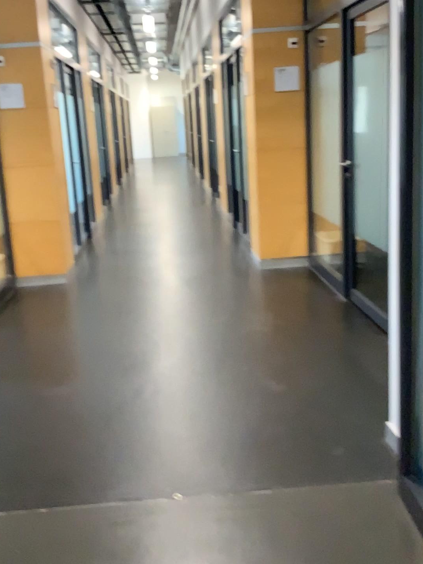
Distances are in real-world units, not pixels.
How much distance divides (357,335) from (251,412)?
1.25m

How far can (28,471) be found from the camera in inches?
105

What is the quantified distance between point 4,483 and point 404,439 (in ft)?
5.20

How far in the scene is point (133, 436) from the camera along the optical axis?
114 inches

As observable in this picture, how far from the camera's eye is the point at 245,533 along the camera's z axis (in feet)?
7.33

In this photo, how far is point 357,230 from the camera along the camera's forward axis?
174 inches

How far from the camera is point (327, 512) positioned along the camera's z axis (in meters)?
2.32

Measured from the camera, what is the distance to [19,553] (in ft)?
7.14

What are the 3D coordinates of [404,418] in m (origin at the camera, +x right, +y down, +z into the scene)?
(0.72, 0.51, 2.44)

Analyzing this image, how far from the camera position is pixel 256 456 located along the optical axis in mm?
2699

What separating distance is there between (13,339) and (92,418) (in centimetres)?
146

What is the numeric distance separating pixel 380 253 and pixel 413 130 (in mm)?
1931

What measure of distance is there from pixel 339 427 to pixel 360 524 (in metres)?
0.69

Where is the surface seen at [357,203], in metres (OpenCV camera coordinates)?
(1.01, -0.54, 4.39)

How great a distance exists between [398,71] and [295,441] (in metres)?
1.58

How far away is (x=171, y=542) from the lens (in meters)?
2.20

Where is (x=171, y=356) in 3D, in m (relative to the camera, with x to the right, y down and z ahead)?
(-0.24, 0.45, 3.85)

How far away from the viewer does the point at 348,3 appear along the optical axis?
13.0ft
